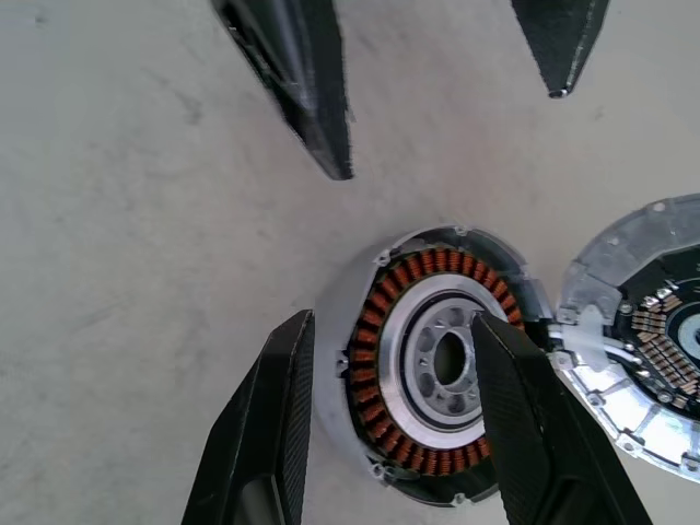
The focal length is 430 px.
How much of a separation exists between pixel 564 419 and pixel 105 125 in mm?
139

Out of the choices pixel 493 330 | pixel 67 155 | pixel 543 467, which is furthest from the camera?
pixel 67 155

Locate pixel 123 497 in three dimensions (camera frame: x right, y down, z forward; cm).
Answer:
(-6.0, 6.6, 11.4)

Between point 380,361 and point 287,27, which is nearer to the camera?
point 287,27

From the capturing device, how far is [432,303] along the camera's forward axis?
0.151 m

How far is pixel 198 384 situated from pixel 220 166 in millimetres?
70

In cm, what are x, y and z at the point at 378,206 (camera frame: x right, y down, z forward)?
(1.3, -2.0, 17.0)

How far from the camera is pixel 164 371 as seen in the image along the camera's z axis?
0.408 ft

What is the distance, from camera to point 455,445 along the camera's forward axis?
145 millimetres

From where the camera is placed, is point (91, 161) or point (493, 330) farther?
point (91, 161)

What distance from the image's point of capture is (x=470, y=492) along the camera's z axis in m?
0.143

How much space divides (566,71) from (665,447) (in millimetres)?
125

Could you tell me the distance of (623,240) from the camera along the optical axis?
0.499ft

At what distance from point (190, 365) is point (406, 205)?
3.99 inches

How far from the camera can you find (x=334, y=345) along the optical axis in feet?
0.452

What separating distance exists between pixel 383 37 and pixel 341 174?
4.65 inches

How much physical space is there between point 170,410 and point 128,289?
3.7 cm

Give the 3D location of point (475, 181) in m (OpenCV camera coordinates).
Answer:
(0.059, -0.034, 0.196)

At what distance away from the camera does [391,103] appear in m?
0.181

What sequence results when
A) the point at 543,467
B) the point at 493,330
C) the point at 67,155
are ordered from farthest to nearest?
the point at 67,155
the point at 493,330
the point at 543,467

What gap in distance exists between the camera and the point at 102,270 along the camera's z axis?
12.1cm

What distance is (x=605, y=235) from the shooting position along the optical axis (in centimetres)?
15.5
